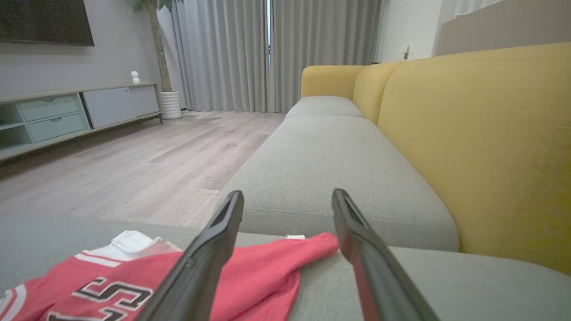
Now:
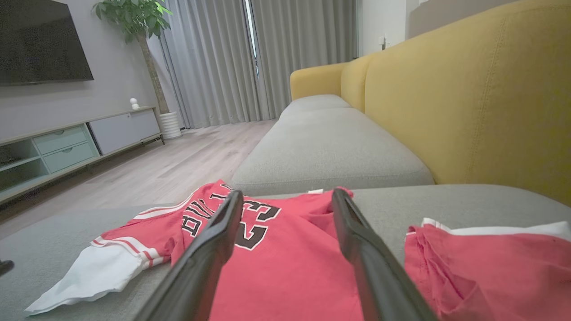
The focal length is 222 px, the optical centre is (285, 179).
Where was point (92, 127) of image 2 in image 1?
[85, 97]
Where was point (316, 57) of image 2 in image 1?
[332, 54]
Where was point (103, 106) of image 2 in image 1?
[101, 76]
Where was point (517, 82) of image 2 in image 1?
out of view
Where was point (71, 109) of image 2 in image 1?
[66, 75]
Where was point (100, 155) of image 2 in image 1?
[91, 129]
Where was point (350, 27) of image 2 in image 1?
[372, 28]
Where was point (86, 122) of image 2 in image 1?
[80, 92]
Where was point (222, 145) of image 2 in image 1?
[222, 135]
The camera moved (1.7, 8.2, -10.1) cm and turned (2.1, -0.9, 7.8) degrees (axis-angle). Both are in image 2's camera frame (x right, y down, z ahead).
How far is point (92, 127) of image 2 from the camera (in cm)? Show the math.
In image 1: (85, 97)
Lens distortion: too large to triangulate
Depth by eye ≈ 193.0 cm
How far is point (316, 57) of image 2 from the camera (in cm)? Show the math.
In image 1: (332, 54)
Lens distortion: small
With the camera's turn undone = (332, 54) rotated by (-2.1, 0.9, -7.8) degrees = (318, 59)
Parallax in x = 318 - 316 = 2 px, too small to triangulate
Depth by eye ≈ 321.2 cm
